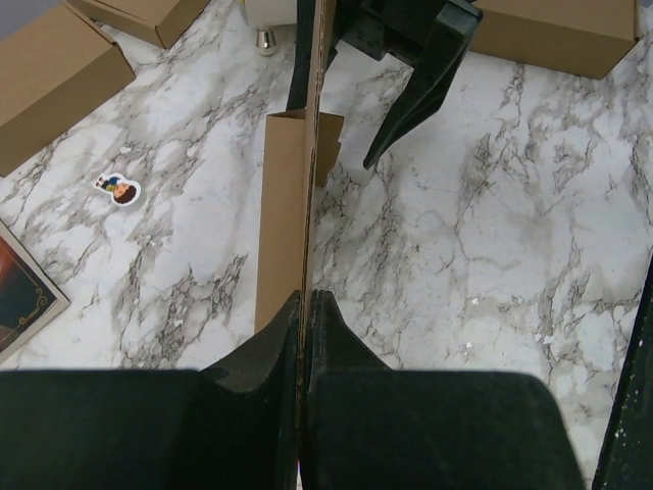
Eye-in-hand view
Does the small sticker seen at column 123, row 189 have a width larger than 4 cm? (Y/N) N.
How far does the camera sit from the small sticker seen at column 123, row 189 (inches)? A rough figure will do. Roughly 16 in from the viewpoint.
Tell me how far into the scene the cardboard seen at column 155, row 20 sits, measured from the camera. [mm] 457 mm or so.
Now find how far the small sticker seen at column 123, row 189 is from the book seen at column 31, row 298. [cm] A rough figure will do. Around 13 cm, point to point.
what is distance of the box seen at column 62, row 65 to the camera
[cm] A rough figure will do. Roughly 41 cm.
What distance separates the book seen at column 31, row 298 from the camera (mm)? About 365 mm from the camera.
